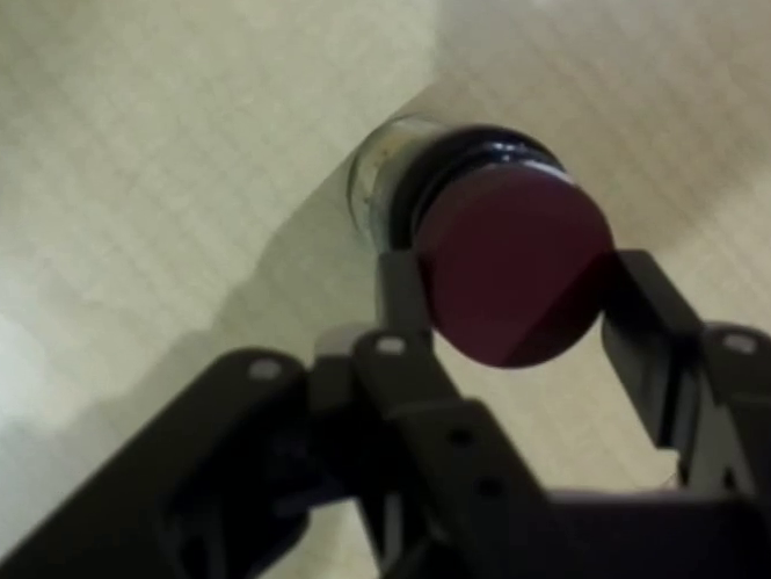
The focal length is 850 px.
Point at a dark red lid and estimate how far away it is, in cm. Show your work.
Position in the image: (513, 244)
Edge pixels: (496, 166), (541, 361)
Span in pixels = sqrt((541 - 496)^2 + (361 - 166)^2) = 200 px
True span: about 4.1 cm
Distance = focal length * true span / span in pixels = 850 * 4.1 / 200 = 17.4 cm
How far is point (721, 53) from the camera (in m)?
0.270
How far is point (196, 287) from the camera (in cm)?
25.6
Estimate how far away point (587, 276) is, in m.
0.169
